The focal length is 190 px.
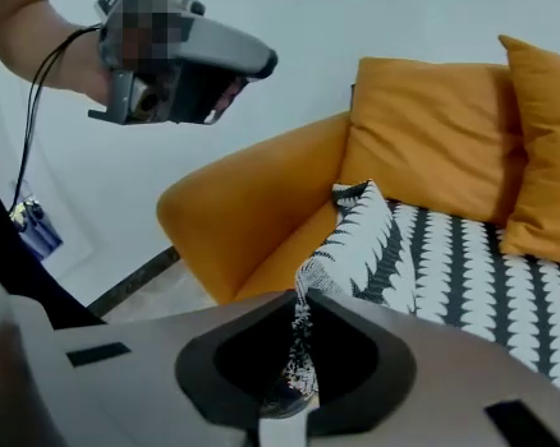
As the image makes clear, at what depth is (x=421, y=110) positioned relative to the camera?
1.019 feet

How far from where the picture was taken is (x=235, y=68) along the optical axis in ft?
0.412

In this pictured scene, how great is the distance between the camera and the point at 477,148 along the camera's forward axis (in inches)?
10.32

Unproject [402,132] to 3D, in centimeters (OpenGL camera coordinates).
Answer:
(27.9, 20.4, -35.6)

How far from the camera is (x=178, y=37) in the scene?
0.102m

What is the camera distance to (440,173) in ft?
1.063

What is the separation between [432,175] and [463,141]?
0.105 m

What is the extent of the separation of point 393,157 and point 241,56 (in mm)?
393

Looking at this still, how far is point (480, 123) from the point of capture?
241 mm

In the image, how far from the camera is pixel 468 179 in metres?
0.290

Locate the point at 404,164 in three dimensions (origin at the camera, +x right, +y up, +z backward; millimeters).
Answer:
(279, 126, -363)

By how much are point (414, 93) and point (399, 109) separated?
51mm

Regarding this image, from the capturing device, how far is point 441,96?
0.271 metres

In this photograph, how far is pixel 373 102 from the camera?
0.384 meters

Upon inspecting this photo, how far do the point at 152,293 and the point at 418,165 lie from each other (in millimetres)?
1697

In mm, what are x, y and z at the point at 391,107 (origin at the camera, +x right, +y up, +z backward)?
(261, 267, -353)
